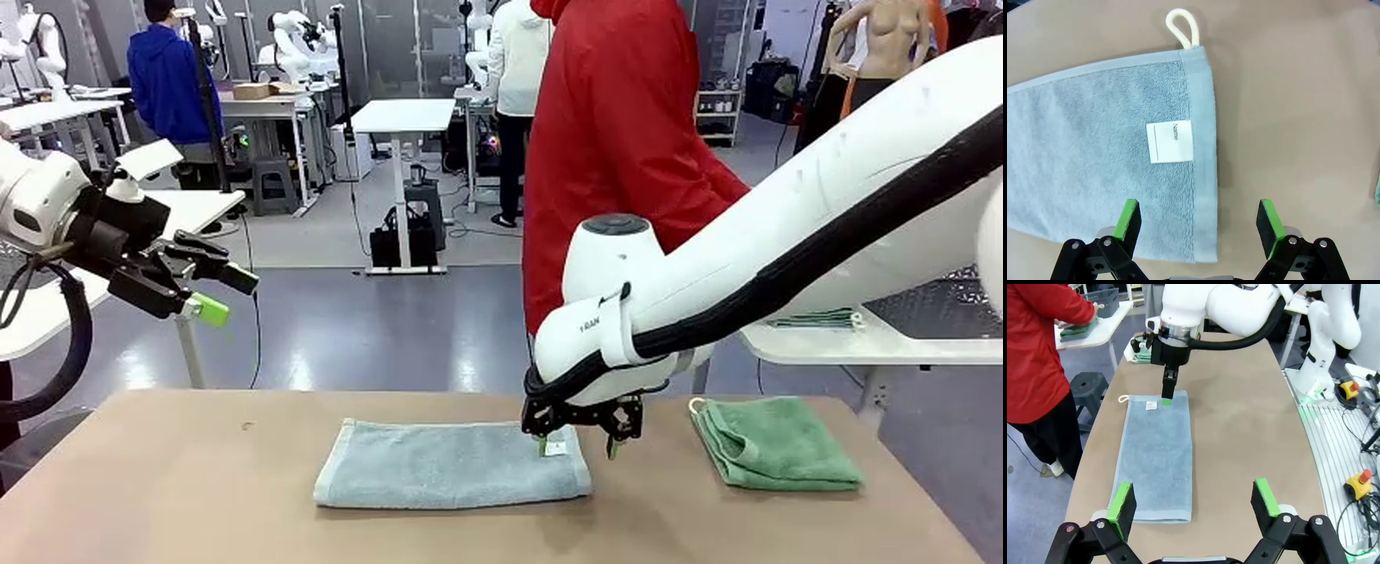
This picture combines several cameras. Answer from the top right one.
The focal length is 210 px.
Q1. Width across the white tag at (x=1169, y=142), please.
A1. About 3.5cm

